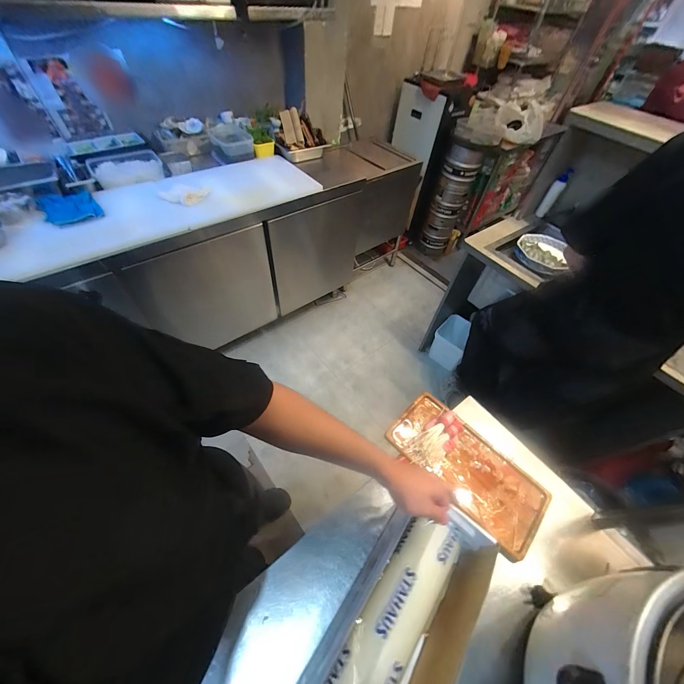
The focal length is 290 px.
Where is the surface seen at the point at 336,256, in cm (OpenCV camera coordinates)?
(-3.1, -49.8, 169.0)

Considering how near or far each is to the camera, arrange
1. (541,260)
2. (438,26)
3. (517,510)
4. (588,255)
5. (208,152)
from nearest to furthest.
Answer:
1. (517,510)
2. (588,255)
3. (541,260)
4. (208,152)
5. (438,26)

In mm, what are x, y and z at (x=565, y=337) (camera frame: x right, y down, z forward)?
(751, -14, 973)

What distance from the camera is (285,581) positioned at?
54.3 centimetres

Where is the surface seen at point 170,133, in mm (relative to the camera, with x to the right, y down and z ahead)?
(-832, -1010, 1403)

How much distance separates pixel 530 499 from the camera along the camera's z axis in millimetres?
647

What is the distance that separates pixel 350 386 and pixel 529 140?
6.949 feet

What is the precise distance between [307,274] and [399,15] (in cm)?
152.1

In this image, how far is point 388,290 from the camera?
2230 millimetres

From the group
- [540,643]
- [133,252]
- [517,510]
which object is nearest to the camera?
[540,643]

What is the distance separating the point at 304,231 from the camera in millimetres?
1441

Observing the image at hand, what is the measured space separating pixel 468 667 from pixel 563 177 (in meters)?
1.721

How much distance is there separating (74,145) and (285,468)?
169.7 centimetres

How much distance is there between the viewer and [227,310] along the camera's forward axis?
150.5 cm

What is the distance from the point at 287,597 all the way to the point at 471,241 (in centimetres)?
140.6

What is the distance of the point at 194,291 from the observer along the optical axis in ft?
4.598

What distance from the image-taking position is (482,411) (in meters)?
0.786

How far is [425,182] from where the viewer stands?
7.507ft

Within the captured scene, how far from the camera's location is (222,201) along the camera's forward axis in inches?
49.28

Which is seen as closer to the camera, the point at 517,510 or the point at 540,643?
the point at 540,643

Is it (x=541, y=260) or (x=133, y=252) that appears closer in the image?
(x=133, y=252)

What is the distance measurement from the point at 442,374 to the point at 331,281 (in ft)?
2.941

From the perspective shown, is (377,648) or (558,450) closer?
(377,648)
